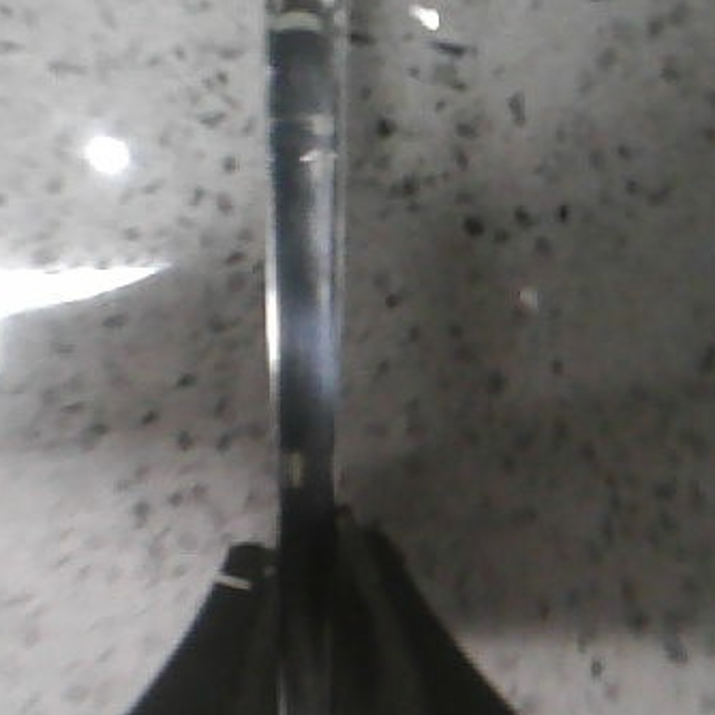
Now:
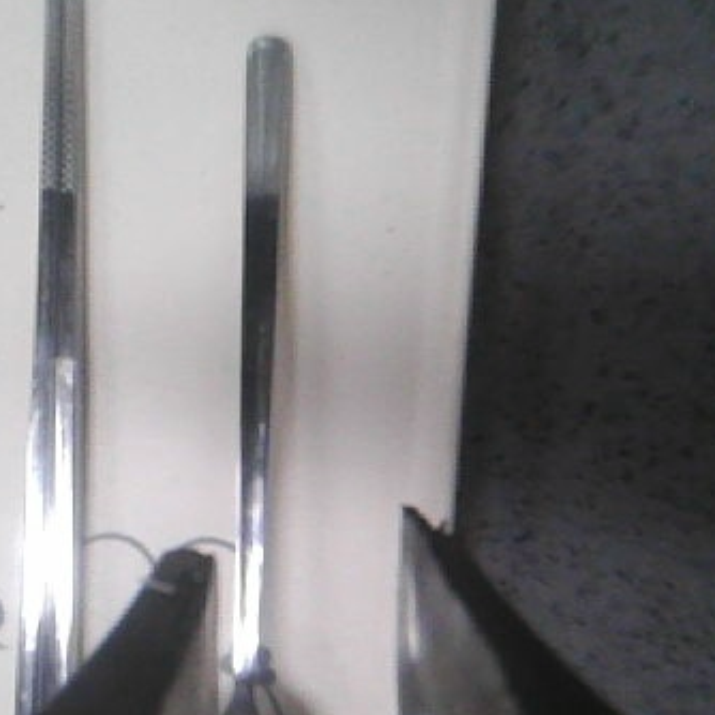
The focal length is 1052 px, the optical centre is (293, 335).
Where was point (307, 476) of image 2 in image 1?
out of view
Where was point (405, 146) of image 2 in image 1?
out of view
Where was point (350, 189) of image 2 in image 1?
out of view
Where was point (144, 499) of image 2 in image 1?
out of view
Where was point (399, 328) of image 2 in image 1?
out of view
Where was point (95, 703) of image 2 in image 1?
on the gripper
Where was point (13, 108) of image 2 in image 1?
out of view
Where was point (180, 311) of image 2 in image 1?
out of view
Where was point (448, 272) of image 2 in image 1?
out of view
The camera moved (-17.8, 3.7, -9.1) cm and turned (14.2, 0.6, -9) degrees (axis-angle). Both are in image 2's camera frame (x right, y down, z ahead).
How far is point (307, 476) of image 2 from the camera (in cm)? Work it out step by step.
Match in image 1: out of view, so can't triangulate
Estimated depth ≈ 22.6 cm
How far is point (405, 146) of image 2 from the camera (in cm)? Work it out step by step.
Match in image 1: out of view, so can't triangulate
Estimated depth ≈ 22.0 cm
